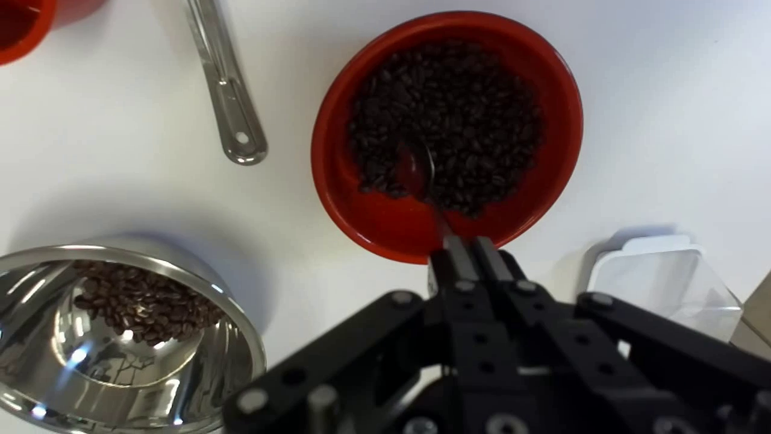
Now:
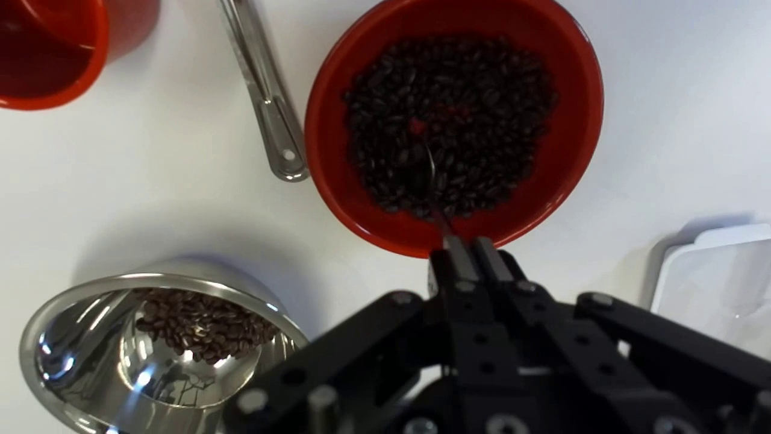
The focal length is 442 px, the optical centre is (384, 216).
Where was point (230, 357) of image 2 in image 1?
[172, 339]
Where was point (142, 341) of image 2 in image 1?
[79, 318]
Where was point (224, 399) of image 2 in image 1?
[162, 379]
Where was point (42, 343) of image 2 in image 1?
out of view
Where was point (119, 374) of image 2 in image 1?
[52, 349]
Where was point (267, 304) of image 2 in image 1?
[213, 285]
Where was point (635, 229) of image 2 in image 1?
[571, 233]
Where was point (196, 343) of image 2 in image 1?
[137, 324]
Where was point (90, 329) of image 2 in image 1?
[22, 302]
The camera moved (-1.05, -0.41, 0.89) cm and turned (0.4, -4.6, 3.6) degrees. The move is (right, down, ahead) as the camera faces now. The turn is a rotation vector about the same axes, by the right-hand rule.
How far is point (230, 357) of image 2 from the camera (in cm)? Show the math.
Match in image 1: (172, 339)
Lens distortion: small
With the camera's turn undone = (172, 339) rotated by (-0.4, 4.6, -3.6) degrees = (222, 350)
Parallax in x = 222 - 230 = -8 px, too small to triangulate
Depth by eye ≈ 38.1 cm
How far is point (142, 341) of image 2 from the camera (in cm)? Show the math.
Match in image 1: (79, 318)
Lens distortion: small
With the camera's turn undone = (79, 318) rotated by (-0.4, 4.6, -3.6) degrees = (135, 333)
Parallax in y = 333 - 341 = -8 px, too small to triangulate
Depth by eye ≈ 35.9 cm
